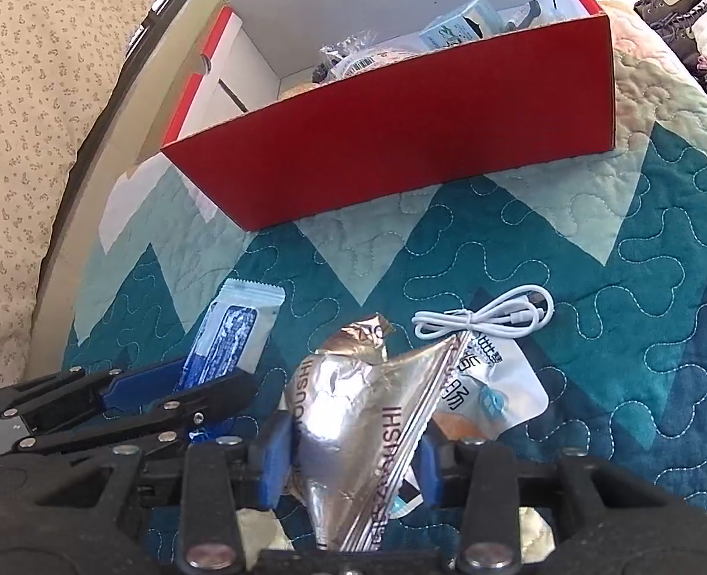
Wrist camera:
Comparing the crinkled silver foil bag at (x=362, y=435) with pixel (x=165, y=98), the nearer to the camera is the crinkled silver foil bag at (x=362, y=435).
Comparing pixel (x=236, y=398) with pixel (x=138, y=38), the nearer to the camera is pixel (x=236, y=398).
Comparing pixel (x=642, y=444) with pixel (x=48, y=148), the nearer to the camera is pixel (x=642, y=444).
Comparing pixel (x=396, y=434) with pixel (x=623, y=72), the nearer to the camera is pixel (x=396, y=434).
